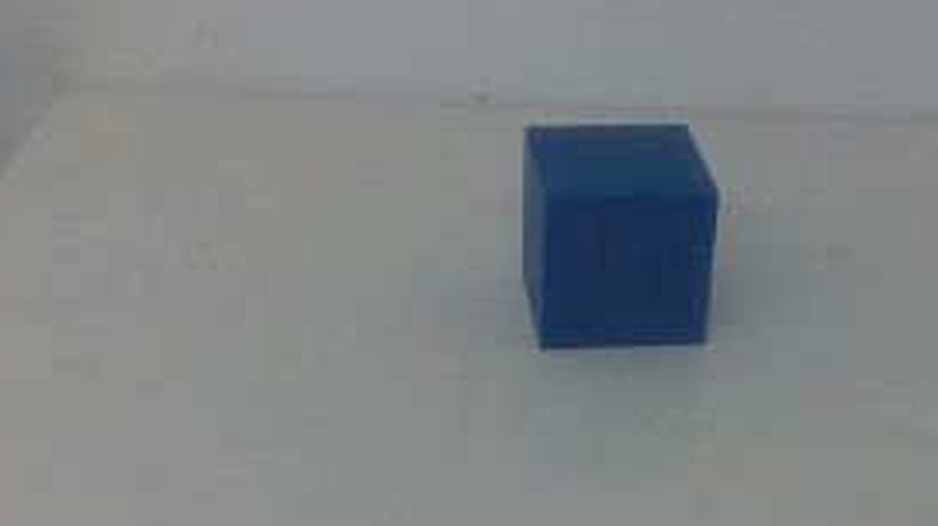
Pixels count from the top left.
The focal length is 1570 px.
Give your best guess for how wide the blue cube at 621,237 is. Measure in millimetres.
About 56 mm

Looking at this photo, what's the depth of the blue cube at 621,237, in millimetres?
About 450 mm

